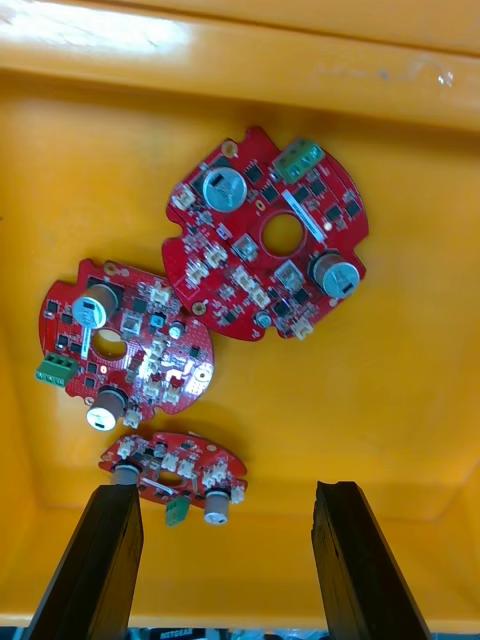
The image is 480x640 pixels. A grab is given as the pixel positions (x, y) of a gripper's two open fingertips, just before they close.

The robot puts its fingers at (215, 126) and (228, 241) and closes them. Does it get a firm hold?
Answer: Yes

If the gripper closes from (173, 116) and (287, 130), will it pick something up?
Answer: No

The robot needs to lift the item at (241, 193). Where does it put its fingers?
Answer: [[193, 226], [252, 148]]

